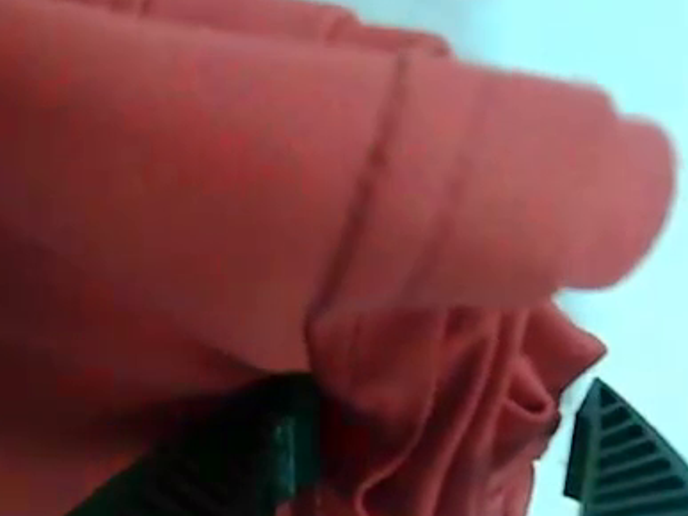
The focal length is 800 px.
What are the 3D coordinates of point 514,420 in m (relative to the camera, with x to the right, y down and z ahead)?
(0.026, 0.025, 0.120)

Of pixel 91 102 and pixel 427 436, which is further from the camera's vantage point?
pixel 427 436

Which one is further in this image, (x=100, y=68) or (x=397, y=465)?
(x=397, y=465)

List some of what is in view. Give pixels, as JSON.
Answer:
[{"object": "red shirt", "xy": [130, 177]}]

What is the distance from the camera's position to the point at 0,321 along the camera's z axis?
116 mm

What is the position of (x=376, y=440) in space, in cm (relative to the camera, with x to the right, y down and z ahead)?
(0.5, 2.7, 11.7)

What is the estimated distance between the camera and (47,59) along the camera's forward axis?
94 millimetres

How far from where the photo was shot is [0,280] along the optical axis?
11.3 centimetres

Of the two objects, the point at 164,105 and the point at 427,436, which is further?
the point at 427,436

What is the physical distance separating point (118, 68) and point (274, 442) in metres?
0.053

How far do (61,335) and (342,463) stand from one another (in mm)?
45

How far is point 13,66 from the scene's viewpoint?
95 mm

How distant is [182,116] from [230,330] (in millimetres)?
31

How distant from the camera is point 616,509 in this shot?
0.096 meters

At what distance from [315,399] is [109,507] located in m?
0.035

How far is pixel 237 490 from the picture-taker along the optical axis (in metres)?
0.100

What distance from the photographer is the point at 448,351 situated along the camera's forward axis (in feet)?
0.384

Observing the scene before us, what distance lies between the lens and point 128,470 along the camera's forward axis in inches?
4.05
